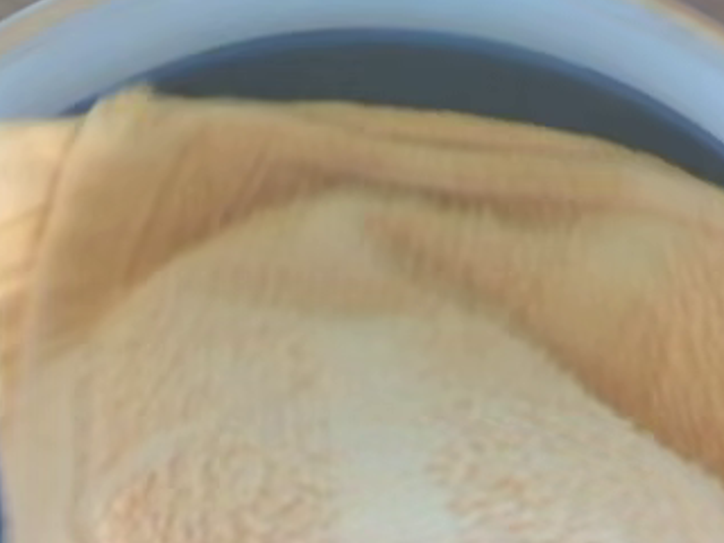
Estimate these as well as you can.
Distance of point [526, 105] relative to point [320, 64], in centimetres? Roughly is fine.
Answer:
4 cm.
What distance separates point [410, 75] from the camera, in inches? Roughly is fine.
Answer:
9 in.
